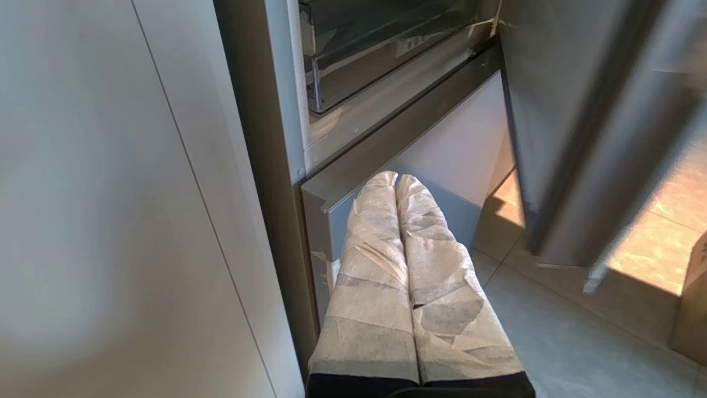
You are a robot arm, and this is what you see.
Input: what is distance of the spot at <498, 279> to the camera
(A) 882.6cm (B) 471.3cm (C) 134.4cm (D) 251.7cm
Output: C
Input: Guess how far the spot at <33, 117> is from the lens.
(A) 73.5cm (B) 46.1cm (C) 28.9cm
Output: C
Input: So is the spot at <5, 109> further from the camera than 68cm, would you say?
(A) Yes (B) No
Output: B
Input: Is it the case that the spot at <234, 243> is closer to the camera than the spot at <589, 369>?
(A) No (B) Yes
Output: B
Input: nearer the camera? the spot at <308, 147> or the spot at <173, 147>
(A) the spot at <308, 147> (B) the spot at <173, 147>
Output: B
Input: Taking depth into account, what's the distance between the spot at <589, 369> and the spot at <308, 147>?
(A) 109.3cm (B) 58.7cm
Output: A
